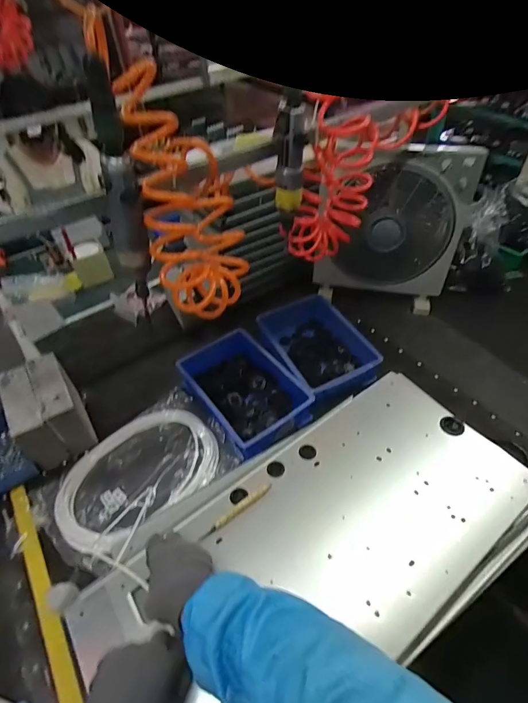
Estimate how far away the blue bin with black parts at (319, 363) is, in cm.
97.6
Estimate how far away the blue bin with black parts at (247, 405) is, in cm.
89.5
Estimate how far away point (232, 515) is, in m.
0.579
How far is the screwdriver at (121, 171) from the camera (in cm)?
44.3
